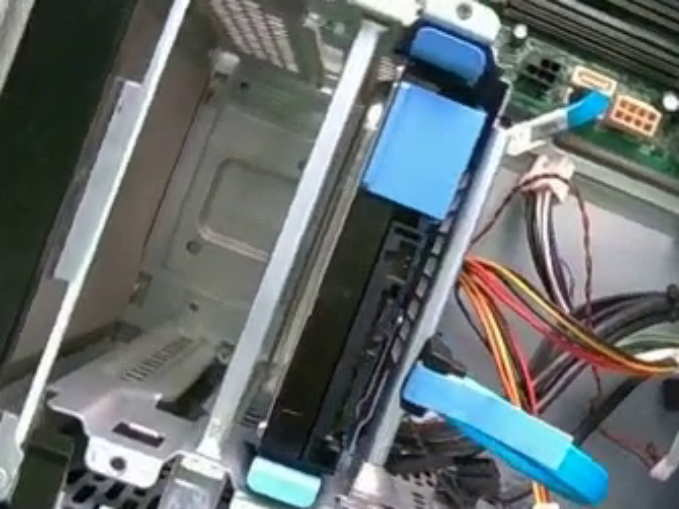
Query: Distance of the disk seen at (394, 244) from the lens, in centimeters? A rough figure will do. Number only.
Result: 19
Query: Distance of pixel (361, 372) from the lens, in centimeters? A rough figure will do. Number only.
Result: 19
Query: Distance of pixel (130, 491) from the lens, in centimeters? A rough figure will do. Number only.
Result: 19
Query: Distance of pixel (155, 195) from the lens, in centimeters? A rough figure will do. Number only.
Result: 31
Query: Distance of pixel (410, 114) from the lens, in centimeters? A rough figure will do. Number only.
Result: 18
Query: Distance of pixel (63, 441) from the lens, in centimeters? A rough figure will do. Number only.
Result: 17
